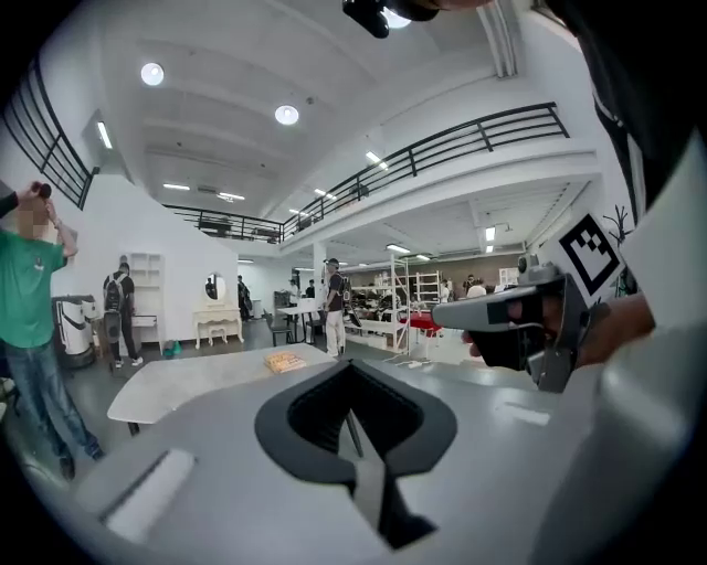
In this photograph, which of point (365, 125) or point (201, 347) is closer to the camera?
point (201, 347)

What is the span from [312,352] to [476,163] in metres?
2.801

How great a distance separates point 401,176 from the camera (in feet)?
9.171

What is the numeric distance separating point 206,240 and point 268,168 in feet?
11.438

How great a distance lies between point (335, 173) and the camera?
524.3 centimetres

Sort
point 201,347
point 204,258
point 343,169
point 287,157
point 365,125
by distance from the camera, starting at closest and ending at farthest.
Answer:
point 201,347 → point 204,258 → point 365,125 → point 287,157 → point 343,169

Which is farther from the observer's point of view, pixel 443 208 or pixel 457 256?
pixel 457 256

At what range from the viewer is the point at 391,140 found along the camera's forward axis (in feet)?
11.049

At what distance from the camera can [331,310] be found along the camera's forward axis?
2659 millimetres

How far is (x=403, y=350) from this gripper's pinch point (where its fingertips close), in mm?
3145

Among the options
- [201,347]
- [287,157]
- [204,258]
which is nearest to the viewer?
[201,347]

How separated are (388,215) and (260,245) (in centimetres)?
432.5

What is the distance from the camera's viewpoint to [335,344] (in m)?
2.680

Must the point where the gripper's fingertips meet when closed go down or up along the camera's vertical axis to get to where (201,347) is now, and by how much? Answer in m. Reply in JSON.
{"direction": "down", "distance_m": 1.356}

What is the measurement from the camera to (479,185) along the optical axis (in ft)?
5.485

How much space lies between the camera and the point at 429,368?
2015mm

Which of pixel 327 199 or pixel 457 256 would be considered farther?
pixel 457 256

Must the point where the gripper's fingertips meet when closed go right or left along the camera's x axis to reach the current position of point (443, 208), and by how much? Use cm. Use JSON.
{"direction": "right", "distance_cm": 185.1}

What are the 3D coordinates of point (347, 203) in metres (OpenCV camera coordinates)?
(-0.024, -1.848, 3.877)

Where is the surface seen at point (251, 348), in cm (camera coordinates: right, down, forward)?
(-191.0, 137.6, 286.9)

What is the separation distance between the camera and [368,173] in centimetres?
358.3

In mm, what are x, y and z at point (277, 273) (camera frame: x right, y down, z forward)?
(-2614, -203, 5888)

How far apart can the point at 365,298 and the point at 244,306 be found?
401.7cm

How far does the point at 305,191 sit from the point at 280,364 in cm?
653.6

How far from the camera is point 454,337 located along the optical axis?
11.345ft

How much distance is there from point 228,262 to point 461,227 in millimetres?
5822

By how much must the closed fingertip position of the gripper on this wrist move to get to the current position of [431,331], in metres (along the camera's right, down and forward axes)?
(1.584, 0.968, 2.809)
